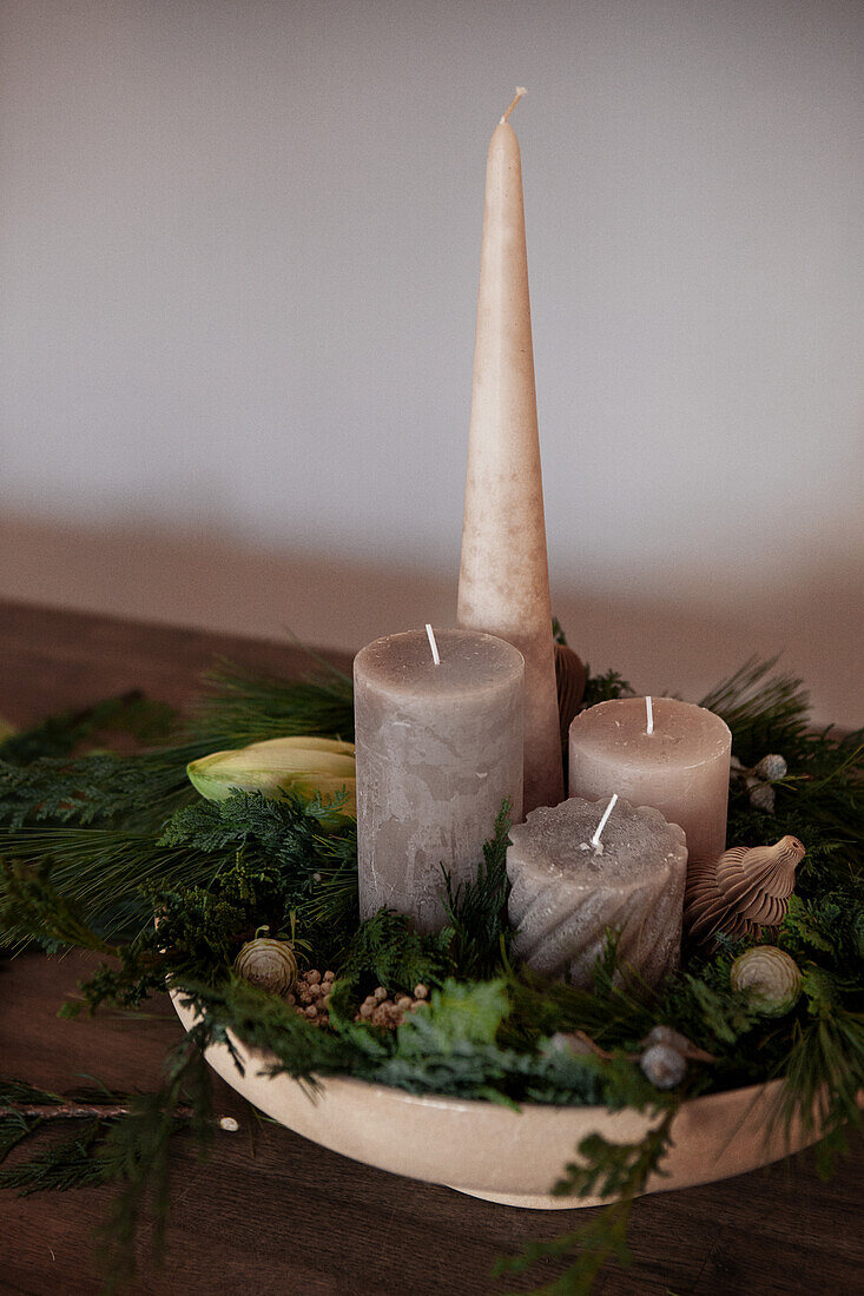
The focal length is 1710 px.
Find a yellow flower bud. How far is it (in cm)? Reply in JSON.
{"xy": [282, 772], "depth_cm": 75.3}
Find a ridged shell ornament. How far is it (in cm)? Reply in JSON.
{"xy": [739, 892], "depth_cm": 66.3}
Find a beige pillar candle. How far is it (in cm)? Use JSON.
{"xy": [510, 475], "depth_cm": 70.0}
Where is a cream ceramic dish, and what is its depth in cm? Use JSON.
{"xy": [503, 1131], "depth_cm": 57.2}
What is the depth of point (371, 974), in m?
0.657
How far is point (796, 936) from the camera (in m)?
0.656
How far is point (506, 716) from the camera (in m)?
0.646
